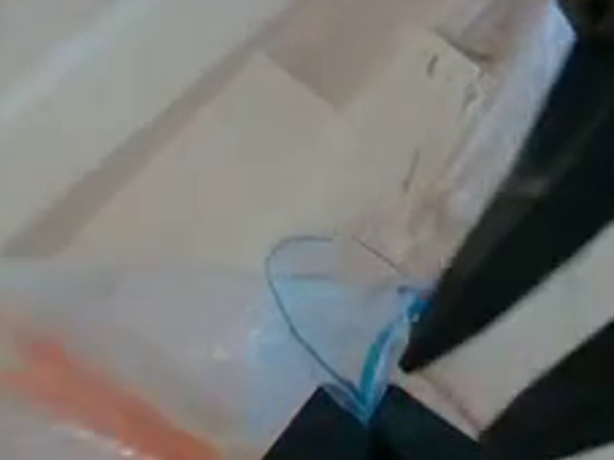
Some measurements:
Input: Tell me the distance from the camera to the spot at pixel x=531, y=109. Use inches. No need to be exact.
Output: 16 inches
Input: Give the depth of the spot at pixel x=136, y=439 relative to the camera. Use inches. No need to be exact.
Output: 10 inches
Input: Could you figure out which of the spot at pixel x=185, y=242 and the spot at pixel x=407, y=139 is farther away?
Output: the spot at pixel x=407, y=139
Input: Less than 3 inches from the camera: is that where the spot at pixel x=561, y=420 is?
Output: no
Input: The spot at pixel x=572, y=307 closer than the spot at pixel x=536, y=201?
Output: no
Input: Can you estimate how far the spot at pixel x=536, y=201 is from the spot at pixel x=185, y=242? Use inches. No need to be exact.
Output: 7 inches
